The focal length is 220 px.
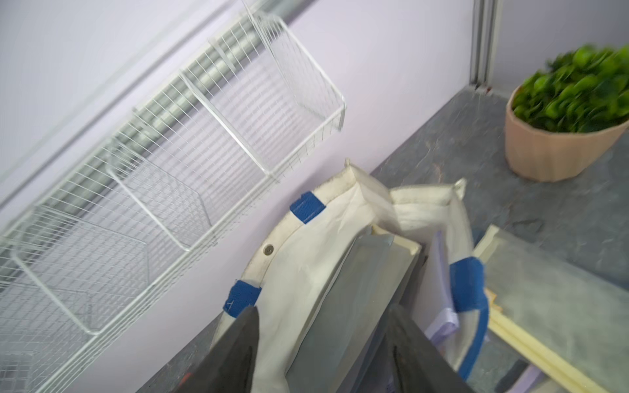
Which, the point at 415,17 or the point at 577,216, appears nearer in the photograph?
the point at 577,216

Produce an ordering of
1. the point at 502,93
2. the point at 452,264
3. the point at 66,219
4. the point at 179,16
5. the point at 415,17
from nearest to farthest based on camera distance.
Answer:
the point at 452,264 → the point at 179,16 → the point at 66,219 → the point at 415,17 → the point at 502,93

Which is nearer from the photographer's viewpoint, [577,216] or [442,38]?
[577,216]

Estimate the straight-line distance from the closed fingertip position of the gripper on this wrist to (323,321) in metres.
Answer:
0.245

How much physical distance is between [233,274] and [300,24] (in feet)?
1.559

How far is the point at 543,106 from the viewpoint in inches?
12.65

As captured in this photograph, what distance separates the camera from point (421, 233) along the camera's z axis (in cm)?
28.7

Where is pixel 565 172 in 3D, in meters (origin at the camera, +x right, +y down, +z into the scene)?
(0.391, -0.031, 0.343)

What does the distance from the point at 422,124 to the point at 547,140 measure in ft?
0.909

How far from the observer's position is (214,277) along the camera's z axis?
0.483m

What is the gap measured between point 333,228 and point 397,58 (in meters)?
0.338

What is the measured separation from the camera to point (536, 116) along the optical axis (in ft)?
1.061

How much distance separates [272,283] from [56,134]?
304mm

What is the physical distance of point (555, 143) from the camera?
300mm

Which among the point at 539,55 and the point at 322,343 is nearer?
the point at 322,343

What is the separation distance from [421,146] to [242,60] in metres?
0.420

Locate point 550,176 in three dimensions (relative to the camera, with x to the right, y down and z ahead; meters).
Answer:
(0.384, -0.027, 0.359)

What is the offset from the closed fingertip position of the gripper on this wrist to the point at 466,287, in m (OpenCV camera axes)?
(0.121, 0.020, 0.081)

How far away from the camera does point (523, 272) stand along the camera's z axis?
33.1cm

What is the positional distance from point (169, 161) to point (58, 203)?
0.124m

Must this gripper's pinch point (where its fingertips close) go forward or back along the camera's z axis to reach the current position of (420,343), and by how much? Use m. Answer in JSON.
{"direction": "back", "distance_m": 0.024}

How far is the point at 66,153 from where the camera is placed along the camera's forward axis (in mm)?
265

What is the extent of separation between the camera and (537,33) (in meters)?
0.420

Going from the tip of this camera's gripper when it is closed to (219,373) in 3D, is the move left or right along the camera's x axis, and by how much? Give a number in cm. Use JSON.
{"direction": "left", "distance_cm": 2.7}

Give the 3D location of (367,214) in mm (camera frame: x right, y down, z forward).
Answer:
(80, 31, 343)

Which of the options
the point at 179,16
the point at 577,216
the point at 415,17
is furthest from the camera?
the point at 415,17

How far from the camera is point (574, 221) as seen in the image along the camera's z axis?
0.334 metres
